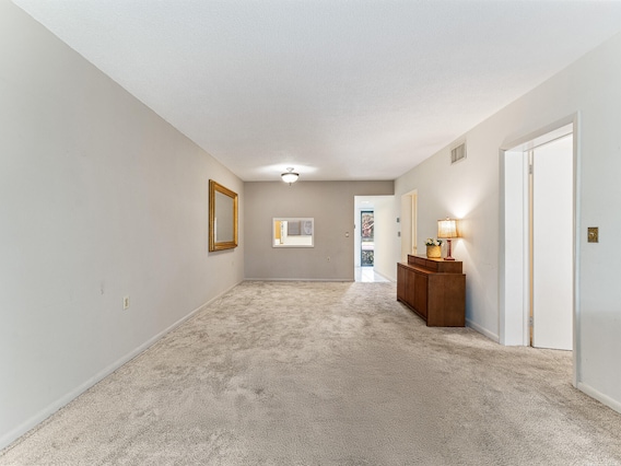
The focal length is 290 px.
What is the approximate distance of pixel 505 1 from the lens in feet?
5.62

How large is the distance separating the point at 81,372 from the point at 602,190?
405cm

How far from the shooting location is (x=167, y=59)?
224cm

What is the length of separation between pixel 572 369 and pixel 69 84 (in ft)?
14.9

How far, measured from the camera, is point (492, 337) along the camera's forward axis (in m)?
3.39

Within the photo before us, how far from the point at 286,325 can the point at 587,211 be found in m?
3.21

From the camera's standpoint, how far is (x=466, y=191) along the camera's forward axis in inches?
157

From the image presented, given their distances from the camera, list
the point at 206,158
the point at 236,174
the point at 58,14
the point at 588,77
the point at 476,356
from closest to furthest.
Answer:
the point at 58,14 → the point at 588,77 → the point at 476,356 → the point at 206,158 → the point at 236,174

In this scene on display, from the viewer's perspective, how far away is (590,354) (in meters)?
2.22

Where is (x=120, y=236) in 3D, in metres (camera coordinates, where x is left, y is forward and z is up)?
(1.74, 2.65, -0.03)

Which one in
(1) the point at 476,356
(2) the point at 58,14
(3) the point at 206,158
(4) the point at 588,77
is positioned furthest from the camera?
(3) the point at 206,158

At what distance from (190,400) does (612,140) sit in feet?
11.4

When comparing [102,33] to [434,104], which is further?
[434,104]

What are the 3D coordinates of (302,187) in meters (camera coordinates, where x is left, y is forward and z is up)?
(0.22, 7.52, 1.17)

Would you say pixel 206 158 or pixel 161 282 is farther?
pixel 206 158

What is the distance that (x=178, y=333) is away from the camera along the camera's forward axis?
3517 mm

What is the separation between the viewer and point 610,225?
6.85ft

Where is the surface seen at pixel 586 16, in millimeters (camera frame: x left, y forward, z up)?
(-1717, 1857, 1344)

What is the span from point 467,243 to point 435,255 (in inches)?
19.5

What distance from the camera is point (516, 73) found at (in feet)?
8.24

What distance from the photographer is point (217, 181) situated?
539cm

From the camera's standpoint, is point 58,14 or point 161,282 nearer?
point 58,14

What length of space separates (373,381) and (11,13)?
11.3 feet
